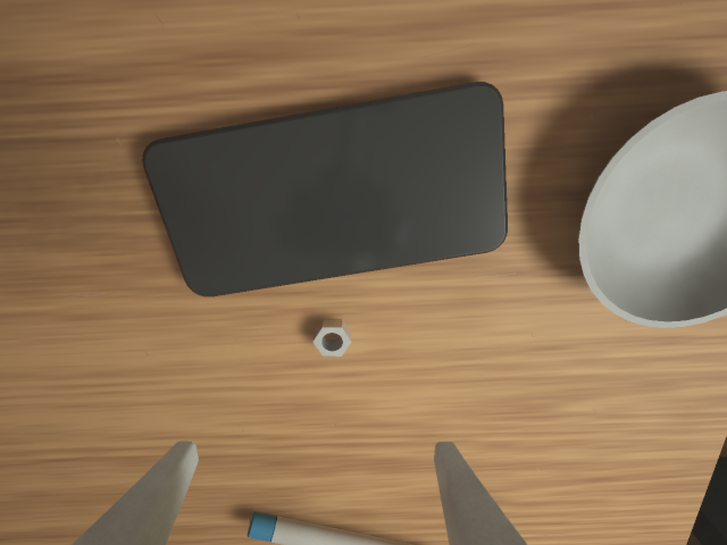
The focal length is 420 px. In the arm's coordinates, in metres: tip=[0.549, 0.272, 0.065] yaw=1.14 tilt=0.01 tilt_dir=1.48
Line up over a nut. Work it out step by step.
Nut: at (328, 345)
Going straight down, the gripper lands at: (333, 298)
Error right in the picture ≈ -0.003 m
Error up in the picture ≈ -0.023 m
Picture right, in the arm's axes = (cos(yaw), sin(yaw)) = (cos(1.14), sin(1.14)) = (0.418, 0.909)
Picture up, in the arm's axes = (-sin(yaw), cos(yaw)) = (-0.909, 0.418)
Move = error right × picture right + error up × picture up = -0.003 × (0.418, 0.909) + (-0.023) × (-0.909, 0.418) = (0.020, -0.012) m
New position = tip + move = (0.549, 0.272) + (0.020, -0.012) = (0.569, 0.260) m
Length of the move = √(0.020² + (-0.012)²) = 0.023 m
Lined up to begin with (within 0.02 m)? 0.023 ≥ 0.02, so no
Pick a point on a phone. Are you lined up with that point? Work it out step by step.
Phone: at (334, 190)
Going straight down, the gripper lands at: (333, 298)
Error right in the picture ≈ 0.001 m
Error up in the picture ≈ 0.055 m
Picture right, in the arm's axes = (cos(yaw), sin(yaw)) = (cos(1.14), sin(1.14)) = (0.418, 0.909)
Picture up, in the arm's axes = (-sin(yaw), cos(yaw)) = (-0.909, 0.418)
Move = error right × picture right + error up × picture up = 0.001 × (0.418, 0.909) + 0.055 × (-0.909, 0.418) = (-0.050, 0.024) m
New position = tip + move = (0.549, 0.272) + (-0.050, 0.024) = (0.499, 0.296) m
Length of the move = √((-0.050)² + 0.024²) = 0.055 m
Lined up (within 0.02 m)? 0.055 ≥ 0.02, so no
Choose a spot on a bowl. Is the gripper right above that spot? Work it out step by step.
Bowl: at (662, 220)
Going straight down, the gripper lands at: (333, 298)
Error right in the picture ≈ 0.147 m
Error up in the picture ≈ 0.041 m
Picture right, in the arm's axes = (cos(yaw), sin(yaw)) = (cos(1.14), sin(1.14)) = (0.418, 0.909)
Picture up, in the arm's axes = (-sin(yaw), cos(yaw)) = (-0.909, 0.418)
Move = error right × picture right + error up × picture up = 0.147 × (0.418, 0.909) + 0.041 × (-0.909, 0.418) = (0.024, 0.151) m
New position = tip + move = (0.549, 0.272) + (0.024, 0.151) = (0.573, 0.423) m
Length of the move = √(0.024² + 0.151²) = 0.153 m
Lined up (within 0.02 m)? 0.153 ≥ 0.02, so no
